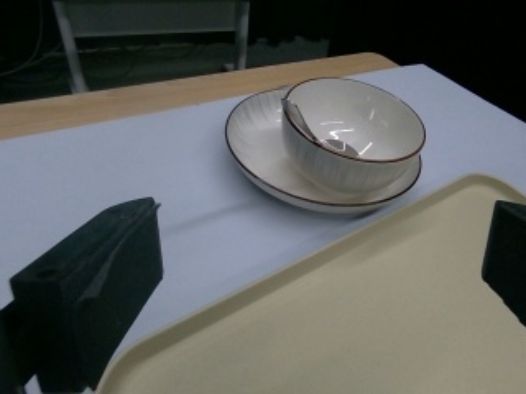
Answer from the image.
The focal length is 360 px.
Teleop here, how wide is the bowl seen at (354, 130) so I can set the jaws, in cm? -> 11.2 cm, roughly.
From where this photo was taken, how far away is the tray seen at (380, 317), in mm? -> About 235 mm from the camera.
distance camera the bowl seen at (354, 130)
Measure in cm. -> 32.9 cm from the camera.
